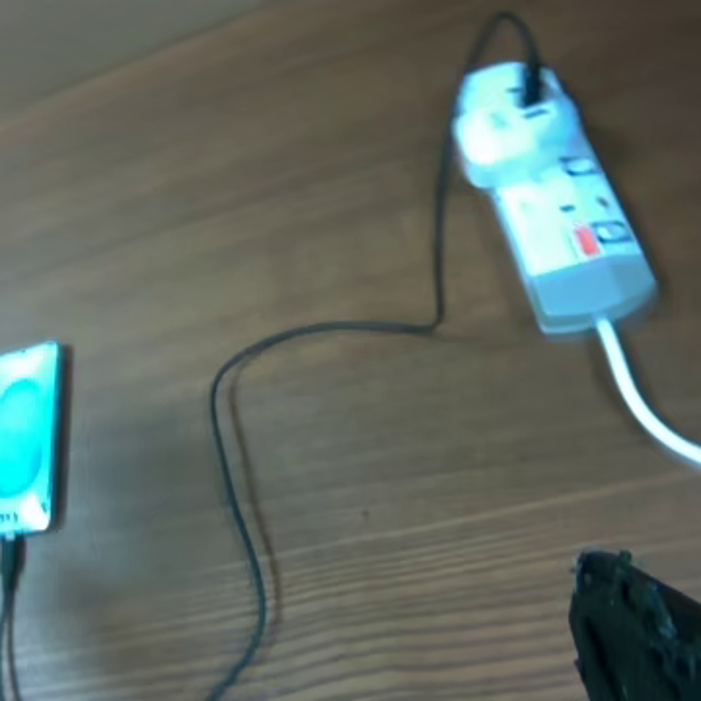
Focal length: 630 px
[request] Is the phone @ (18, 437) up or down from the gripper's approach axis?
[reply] down
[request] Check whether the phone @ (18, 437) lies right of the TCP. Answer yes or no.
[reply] No.
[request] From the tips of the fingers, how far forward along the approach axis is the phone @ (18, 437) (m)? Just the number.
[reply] 0.325
